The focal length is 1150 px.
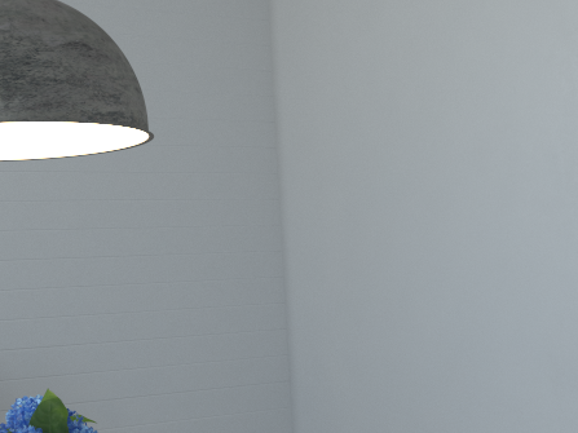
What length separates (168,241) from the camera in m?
6.14

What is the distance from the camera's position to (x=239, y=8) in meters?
6.54

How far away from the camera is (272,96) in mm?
6627

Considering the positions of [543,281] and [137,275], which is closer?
[543,281]

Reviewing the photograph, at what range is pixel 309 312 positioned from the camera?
6368 mm

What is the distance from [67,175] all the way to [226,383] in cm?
146

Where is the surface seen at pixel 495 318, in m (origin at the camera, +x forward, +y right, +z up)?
(5.26, 0.92, -0.46)

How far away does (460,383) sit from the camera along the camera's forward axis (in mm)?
5439

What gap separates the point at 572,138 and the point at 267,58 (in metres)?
2.23

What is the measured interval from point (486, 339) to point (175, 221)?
5.96 feet

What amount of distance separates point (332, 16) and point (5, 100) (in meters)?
4.30

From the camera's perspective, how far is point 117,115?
2160mm

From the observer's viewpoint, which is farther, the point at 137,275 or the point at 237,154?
the point at 237,154

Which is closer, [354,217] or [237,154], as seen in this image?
[354,217]

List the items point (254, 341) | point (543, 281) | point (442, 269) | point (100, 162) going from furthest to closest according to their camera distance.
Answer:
point (254, 341) > point (100, 162) > point (442, 269) > point (543, 281)

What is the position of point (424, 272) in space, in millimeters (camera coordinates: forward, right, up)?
(5628, 649, -270)

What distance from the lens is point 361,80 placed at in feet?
19.7

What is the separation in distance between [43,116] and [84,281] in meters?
3.86

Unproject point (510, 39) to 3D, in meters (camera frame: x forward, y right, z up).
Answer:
(5.17, 0.96, 0.78)

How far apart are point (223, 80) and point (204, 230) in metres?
0.86

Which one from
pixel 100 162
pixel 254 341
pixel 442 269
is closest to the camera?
pixel 442 269

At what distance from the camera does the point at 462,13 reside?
213 inches

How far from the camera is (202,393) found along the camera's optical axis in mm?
6189
